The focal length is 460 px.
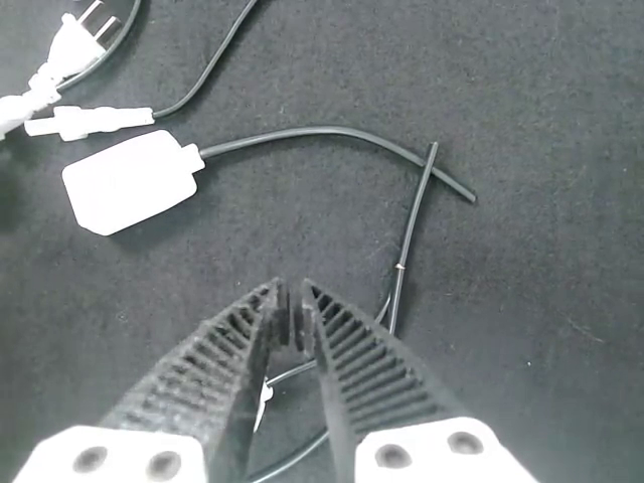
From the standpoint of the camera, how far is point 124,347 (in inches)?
7.88

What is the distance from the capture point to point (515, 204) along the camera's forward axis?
0.631 feet

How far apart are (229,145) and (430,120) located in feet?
0.293

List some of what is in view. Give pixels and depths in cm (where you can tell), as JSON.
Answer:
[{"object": "black cable", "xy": [332, 131]}, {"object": "flat white socket", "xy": [132, 181], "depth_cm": 19.2}]

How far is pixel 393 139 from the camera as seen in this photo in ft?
0.659

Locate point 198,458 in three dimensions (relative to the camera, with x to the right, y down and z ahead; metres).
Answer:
(-0.019, 0.036, 0.074)

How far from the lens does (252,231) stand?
20.1cm

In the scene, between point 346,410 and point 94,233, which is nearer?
point 346,410

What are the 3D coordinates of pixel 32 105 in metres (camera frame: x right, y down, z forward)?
(-0.131, -0.060, 0.212)

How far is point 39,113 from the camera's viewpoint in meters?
0.217

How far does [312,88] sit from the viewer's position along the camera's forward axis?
20.8cm

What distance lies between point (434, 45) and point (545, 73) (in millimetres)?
49

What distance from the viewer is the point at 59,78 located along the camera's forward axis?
218mm

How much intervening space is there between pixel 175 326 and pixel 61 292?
0.055 metres

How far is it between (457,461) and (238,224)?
145 millimetres

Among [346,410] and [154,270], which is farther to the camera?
[154,270]

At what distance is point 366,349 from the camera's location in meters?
0.106

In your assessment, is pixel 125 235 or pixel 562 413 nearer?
pixel 562 413
